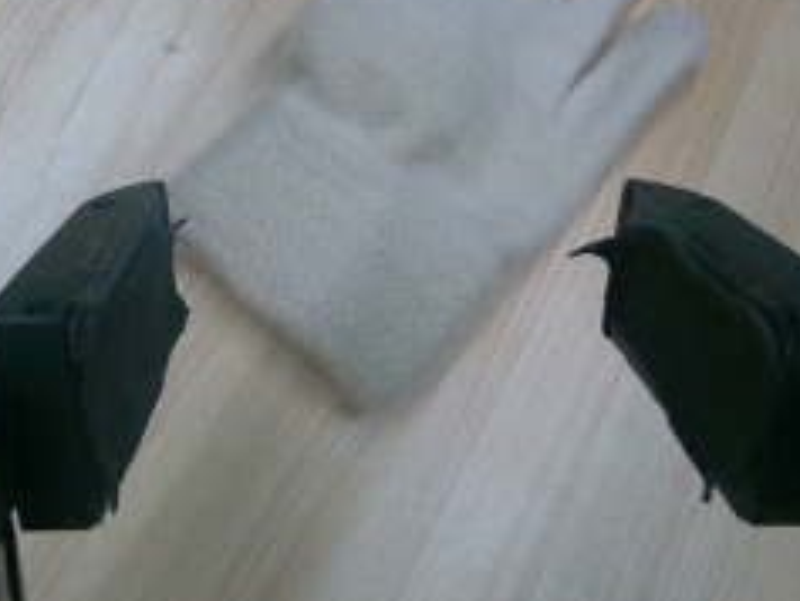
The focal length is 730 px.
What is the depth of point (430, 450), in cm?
17.4
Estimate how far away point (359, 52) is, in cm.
18.7
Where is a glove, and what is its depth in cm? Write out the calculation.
Location: (410, 163)
Opposite edges: (318, 0), (570, 214)
Size in the image = sqrt((570 - 318)**2 + (214 - 0)**2) = 331 px
Actual size ~ 9.0 cm
Depth = focal length * actual size / size in the image = 730 * 9.0 / 331 = 19.8 cm
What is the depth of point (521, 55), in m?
0.215
